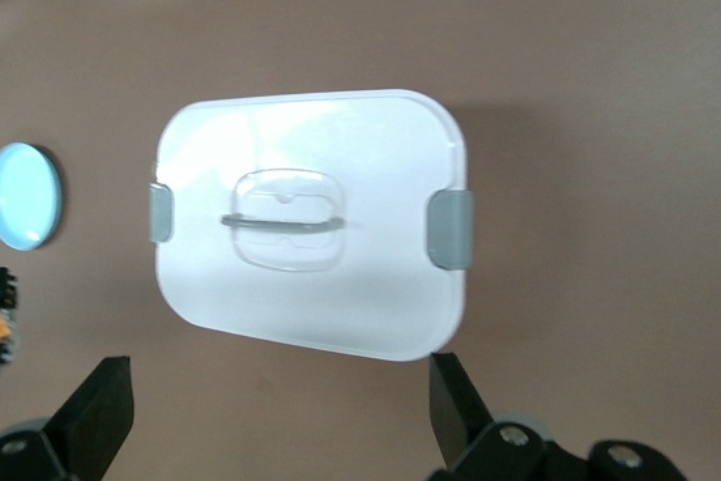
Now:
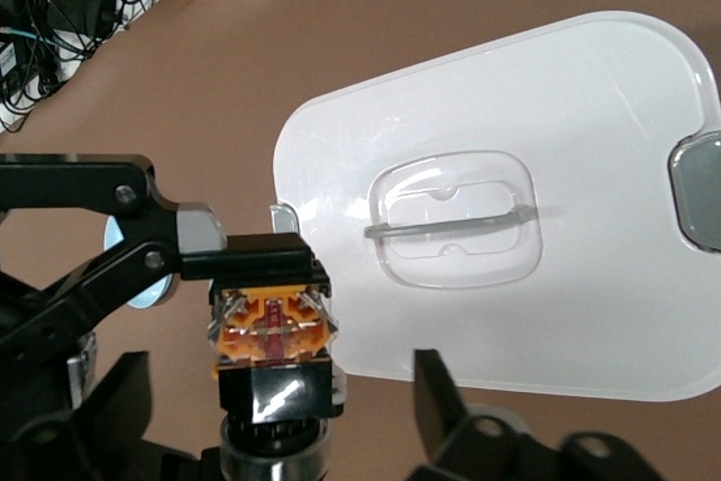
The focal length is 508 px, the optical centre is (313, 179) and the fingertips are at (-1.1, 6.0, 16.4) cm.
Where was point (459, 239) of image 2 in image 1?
[290, 235]
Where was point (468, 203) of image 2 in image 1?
[300, 209]
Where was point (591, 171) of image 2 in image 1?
[381, 201]
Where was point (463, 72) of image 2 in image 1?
[311, 111]
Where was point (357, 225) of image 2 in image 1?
[219, 211]
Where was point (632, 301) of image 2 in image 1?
[391, 293]
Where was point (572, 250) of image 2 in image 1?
[361, 254]
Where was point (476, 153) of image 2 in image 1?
[311, 173]
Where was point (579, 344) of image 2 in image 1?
[355, 319]
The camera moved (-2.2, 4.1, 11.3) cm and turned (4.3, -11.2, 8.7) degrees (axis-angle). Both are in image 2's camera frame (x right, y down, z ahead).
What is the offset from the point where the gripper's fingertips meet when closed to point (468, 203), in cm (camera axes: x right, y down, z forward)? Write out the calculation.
Match in image 1: (300, 209)
Lens distortion: small
Without the rotation = (300, 209) rotated by (-4.3, 11.2, -8.7) degrees = (408, 242)
Parallax in x = 408 - 468 = -60 px
Pixels from centre = 408 - 313 = 95 px
Depth = (focal length * move right - pixels from centre * move ahead) / parallax = (508 * (-2.2) - 95 * 11.3) / (-60) = (-1117.6 - 1073.5) / (-60) = -2191.1 / (-60) = 36.5 cm
Right of the camera = (x - centre x) * depth / focal length = (468 - 313) * 36.5 / 508 = 11.1 cm
Down from the camera = (y - centre y) * depth / focal length = (203 - 179) * 36.5 / 508 = 1.7 cm
Offset = (right, down, depth) - fingertips = (11.1, 1.7, 36.5) - (-1.1, 6.0, 16.4) = (12.2, -4.3, 20.1) cm
Is that point where the fingertips would close? no
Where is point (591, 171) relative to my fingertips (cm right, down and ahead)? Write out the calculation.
Match in image 1: (381, 201)
Lens distortion: small
Without the rotation = (381, 201) rotated by (-4.3, 11.2, -8.7) degrees = (492, 222)
Parallax in x = 492 - 591 = -99 px
Pixels from centre = 492 - 313 = 179 px
Depth = (focal length * move right - pixels from centre * move ahead) / parallax = (508 * (-2.2) - 179 * 11.3) / (-99) = (-1117.6 - 2022.7) / (-99) = -3140.3 / (-99) = 31.7 cm
Right of the camera: about 17.5 cm
Down from the camera: about -0.5 cm
Offset = (right, down, depth) - fingertips = (17.5, -0.5, 31.7) - (-1.1, 6.0, 16.4) = (18.6, -6.5, 15.3) cm
Is that point where the fingertips would close? no
